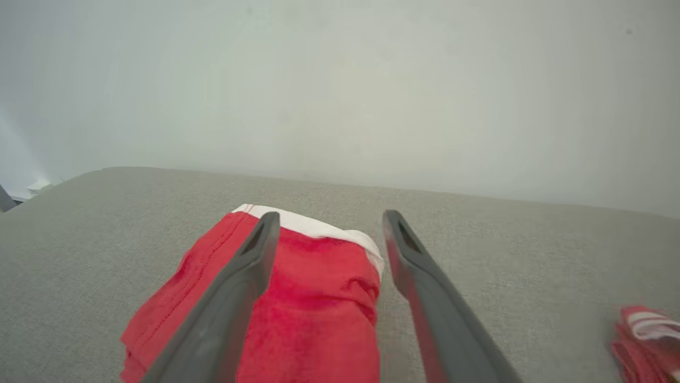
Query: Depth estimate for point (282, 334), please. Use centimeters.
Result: ~16.2 cm
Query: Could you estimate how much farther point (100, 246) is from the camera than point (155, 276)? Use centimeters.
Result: ~4.1 cm
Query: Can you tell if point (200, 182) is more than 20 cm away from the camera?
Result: yes
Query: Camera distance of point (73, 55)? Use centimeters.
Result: ~57.2 cm
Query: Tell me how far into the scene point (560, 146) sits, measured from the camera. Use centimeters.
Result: ~43.2 cm
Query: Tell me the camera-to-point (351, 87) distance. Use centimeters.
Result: ~46.8 cm
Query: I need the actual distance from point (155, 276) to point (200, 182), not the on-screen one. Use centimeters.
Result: ~21.6 cm
